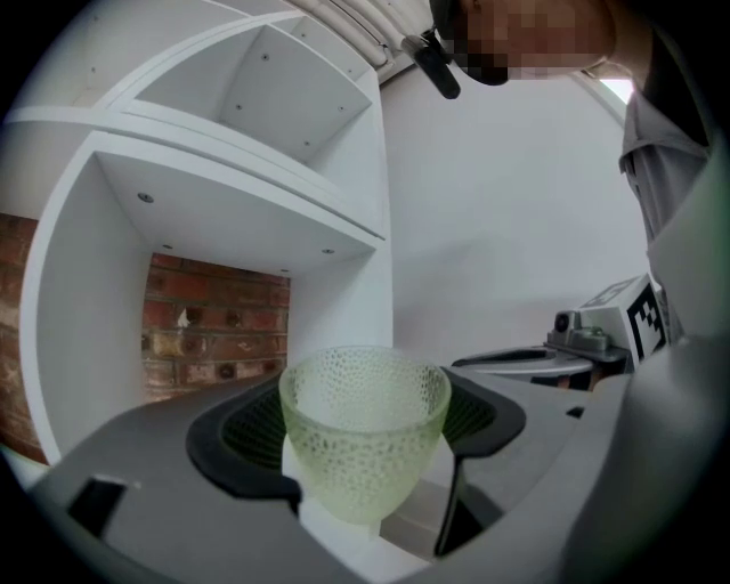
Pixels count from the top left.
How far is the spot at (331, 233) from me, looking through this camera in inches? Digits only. 6.0
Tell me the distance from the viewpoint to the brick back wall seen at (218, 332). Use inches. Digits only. 11.3
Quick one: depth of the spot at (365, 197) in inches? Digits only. 8.6
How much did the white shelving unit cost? The photo doesn't show what the shelving unit cost, so I can't tell.
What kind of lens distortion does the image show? Curved, fisheye-style distortion
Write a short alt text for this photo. A gripper holds a textured, pale green glass cup near a white shelving unit.
